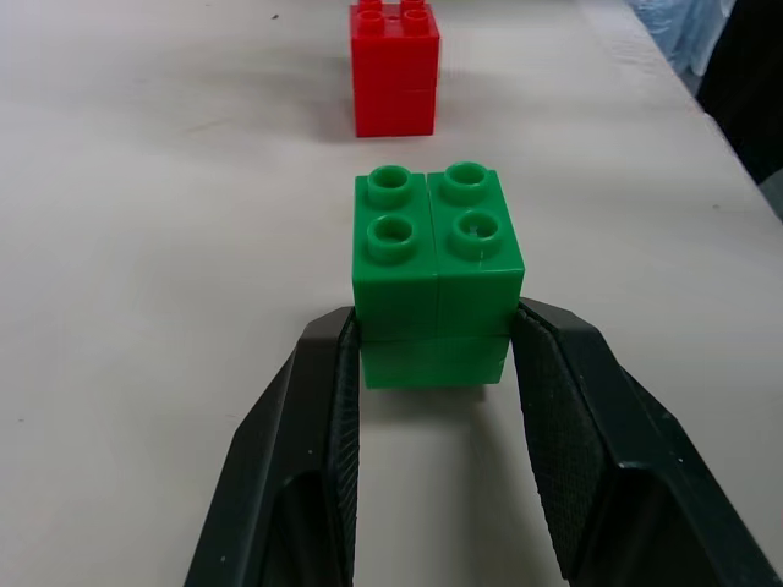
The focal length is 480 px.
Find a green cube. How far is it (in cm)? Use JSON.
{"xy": [395, 265], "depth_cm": 8.9}
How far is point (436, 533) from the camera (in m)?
0.09
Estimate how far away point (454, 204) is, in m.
0.10
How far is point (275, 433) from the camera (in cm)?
6.5
